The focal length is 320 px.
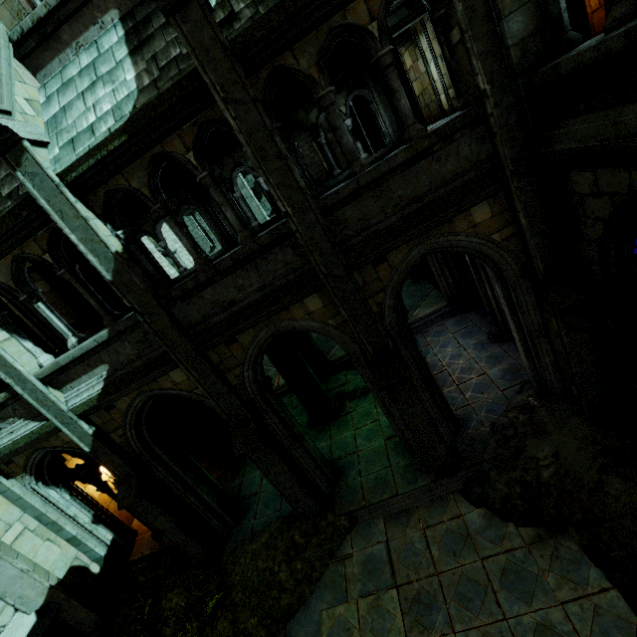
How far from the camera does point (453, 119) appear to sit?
15.1ft

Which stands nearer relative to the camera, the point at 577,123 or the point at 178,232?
the point at 577,123

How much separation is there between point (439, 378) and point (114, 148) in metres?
9.14

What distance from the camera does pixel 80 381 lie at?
6.55m

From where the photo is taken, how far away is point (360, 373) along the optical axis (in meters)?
6.80

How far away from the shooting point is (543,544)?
5.26 metres

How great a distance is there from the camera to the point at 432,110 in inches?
625

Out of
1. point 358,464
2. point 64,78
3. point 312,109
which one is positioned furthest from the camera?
point 312,109

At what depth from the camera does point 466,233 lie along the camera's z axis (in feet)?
17.7

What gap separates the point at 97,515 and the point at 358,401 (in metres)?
8.02

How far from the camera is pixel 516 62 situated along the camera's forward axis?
415 cm

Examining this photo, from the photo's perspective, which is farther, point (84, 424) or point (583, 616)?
point (84, 424)

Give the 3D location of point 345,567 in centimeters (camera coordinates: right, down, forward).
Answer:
(56, 512, 655)

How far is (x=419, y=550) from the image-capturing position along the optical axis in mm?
6125

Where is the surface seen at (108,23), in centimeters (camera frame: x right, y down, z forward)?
(-347, -489, 528)

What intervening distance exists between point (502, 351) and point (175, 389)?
335 inches

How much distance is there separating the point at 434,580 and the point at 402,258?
5.73 meters

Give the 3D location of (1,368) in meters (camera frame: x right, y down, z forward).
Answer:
(-6.12, 0.97, 6.14)

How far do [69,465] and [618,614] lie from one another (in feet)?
40.7

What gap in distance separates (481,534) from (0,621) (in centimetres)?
1030

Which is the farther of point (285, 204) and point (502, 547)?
point (502, 547)

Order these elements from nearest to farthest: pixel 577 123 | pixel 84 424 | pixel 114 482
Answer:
1. pixel 577 123
2. pixel 84 424
3. pixel 114 482

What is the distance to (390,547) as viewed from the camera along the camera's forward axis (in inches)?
253
